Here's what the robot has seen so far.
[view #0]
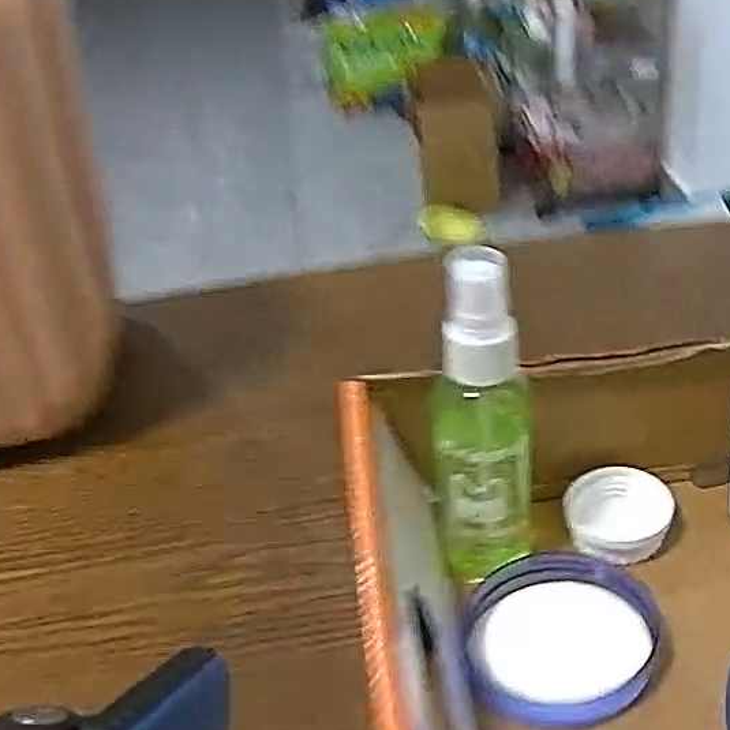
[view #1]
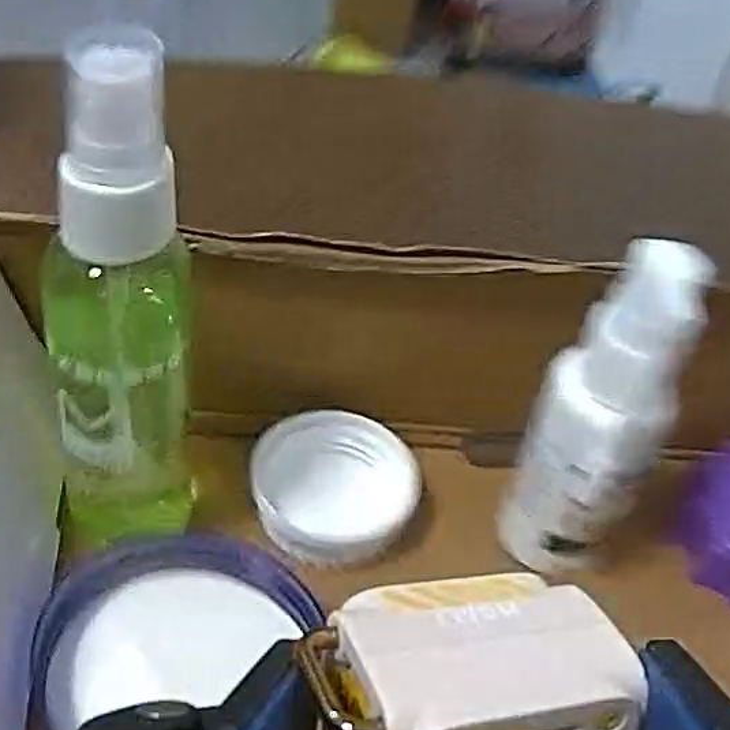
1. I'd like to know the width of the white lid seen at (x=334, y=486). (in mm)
43 millimetres
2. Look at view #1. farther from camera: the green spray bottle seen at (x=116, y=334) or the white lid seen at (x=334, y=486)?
the white lid
